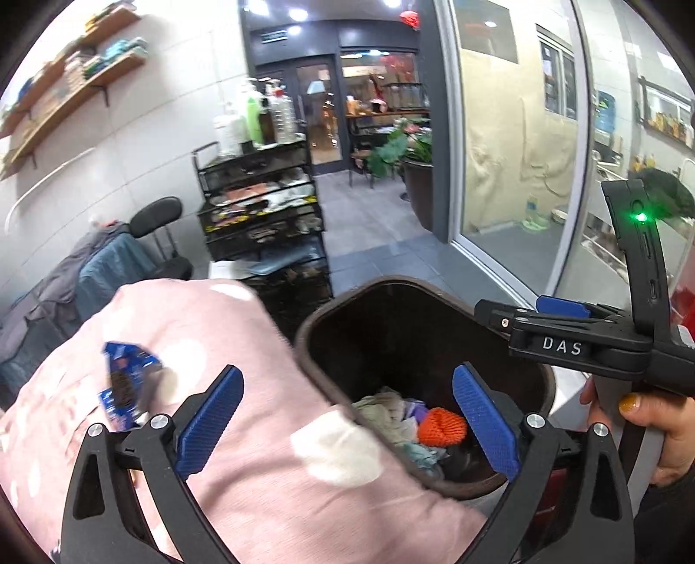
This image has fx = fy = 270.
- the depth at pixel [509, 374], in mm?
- 287 millimetres
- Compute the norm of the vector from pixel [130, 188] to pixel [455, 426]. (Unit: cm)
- 154.1 centimetres
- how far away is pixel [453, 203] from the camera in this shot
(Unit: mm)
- 1478 millimetres
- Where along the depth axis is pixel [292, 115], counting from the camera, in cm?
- 67.3 centimetres
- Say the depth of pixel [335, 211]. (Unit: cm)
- 265.1 centimetres
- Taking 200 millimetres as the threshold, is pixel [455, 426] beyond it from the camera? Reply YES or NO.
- YES
